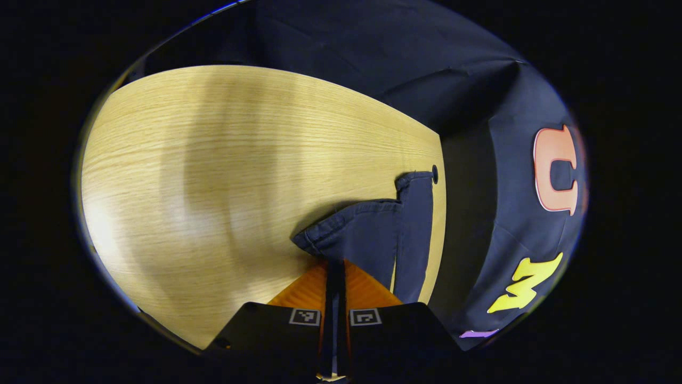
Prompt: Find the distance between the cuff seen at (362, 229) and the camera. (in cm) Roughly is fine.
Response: 18

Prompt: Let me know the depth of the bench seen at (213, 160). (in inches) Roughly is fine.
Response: 4

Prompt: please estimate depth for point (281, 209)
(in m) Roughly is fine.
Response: 0.13

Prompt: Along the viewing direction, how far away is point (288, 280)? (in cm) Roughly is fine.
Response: 13

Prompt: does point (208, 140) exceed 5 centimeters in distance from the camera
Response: yes

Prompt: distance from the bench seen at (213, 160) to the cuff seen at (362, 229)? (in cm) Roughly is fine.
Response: 15

